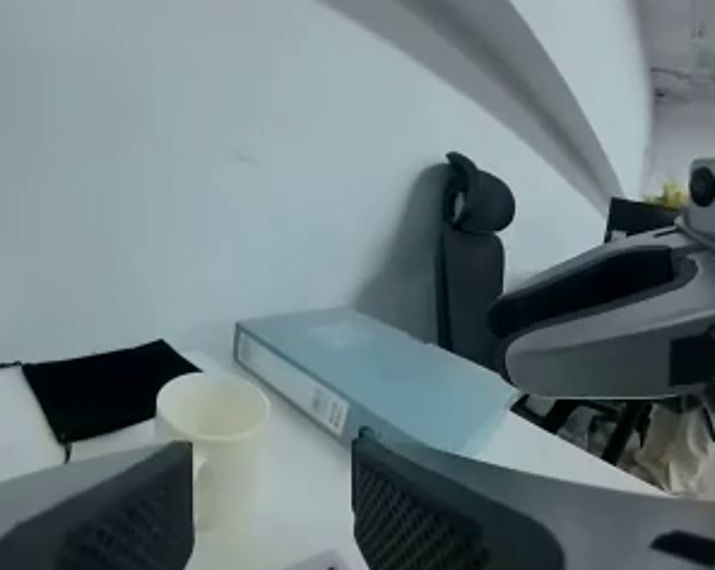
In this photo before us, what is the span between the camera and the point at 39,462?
214 mm

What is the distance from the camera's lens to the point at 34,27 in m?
0.247

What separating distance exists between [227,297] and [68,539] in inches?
20.82

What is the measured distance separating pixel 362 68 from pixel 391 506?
0.702 metres

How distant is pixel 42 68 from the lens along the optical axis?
0.885ft

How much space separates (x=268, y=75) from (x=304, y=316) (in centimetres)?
37.9

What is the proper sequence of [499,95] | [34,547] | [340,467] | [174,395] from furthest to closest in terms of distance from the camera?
[499,95], [340,467], [174,395], [34,547]

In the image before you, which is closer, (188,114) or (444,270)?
(188,114)

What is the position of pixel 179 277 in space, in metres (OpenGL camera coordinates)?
(-0.252, 0.009, -0.475)

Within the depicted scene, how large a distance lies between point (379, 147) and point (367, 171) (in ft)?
0.190

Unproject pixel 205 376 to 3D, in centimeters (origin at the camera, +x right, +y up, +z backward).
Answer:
(-11.9, -7.6, -27.0)

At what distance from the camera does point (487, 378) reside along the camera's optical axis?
1.565ft

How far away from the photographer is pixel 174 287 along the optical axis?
0.474 meters

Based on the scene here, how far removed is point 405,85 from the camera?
71.3cm

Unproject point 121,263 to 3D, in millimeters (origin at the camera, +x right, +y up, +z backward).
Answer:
(-305, 26, -408)

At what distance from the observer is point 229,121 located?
18.42 inches

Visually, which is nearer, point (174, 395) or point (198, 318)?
point (174, 395)

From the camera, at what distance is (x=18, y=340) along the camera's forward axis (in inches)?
12.78

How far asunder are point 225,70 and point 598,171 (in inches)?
89.65

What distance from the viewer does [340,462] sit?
34.8 cm

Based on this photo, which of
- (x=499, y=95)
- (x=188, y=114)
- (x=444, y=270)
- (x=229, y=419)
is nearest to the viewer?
(x=229, y=419)

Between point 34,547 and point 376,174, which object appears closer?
point 34,547

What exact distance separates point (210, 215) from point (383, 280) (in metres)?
0.443
